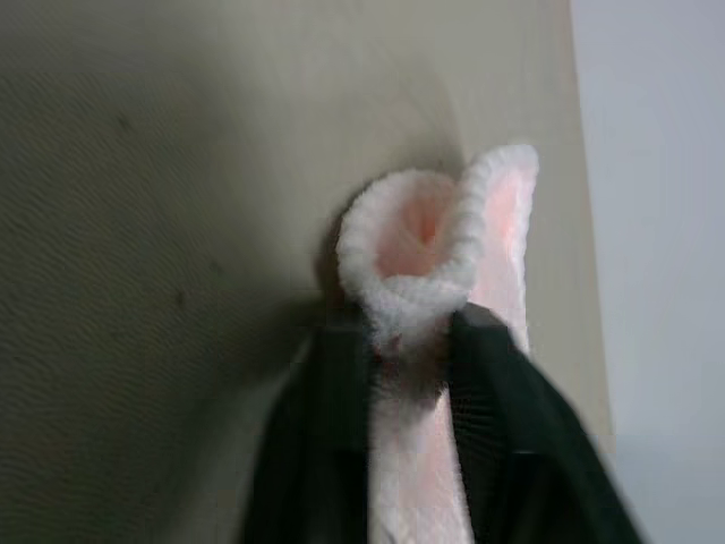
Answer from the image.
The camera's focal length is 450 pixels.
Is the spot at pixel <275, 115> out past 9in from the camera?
No.
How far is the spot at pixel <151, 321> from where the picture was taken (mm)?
74
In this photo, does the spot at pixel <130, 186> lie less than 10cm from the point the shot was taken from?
Yes.
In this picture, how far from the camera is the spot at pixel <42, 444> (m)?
0.063
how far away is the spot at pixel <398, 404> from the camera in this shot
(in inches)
3.7
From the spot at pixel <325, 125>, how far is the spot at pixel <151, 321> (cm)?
6.3
